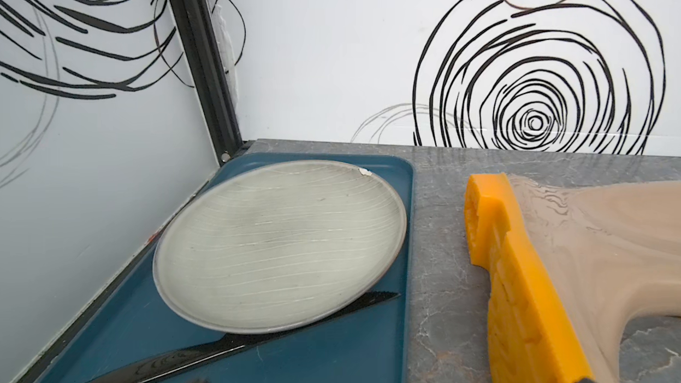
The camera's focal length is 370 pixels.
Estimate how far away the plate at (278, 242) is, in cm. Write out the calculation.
Real size ≈ 19.8 cm
Edges: (160, 294), (401, 199)
Size in pixels = √((401 - 160)² + (294 - 199)²) = 259 px
Depth = focal length · real size / size in pixels = 370 · 19.8 / 259 = 28.3 cm
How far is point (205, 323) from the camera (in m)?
0.24
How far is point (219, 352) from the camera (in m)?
0.24
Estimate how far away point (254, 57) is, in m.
0.51
